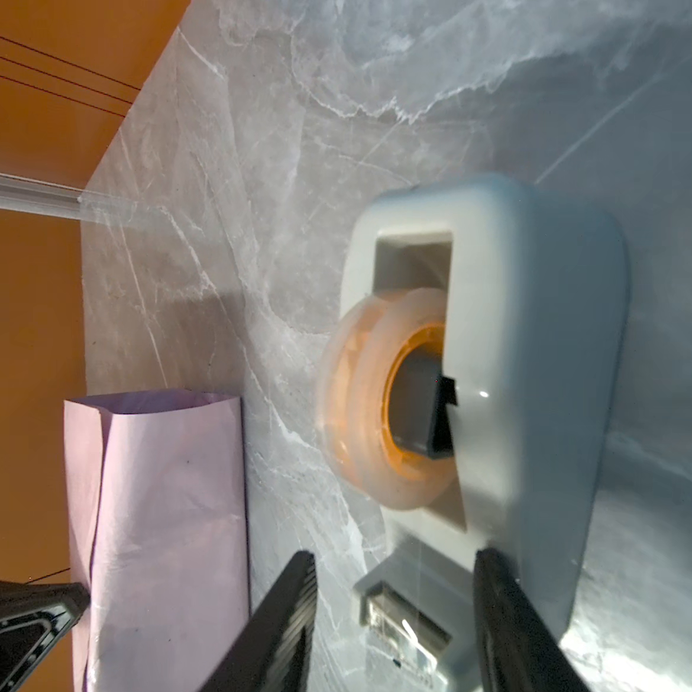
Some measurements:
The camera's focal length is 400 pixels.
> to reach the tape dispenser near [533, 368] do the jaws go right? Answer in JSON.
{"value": true}
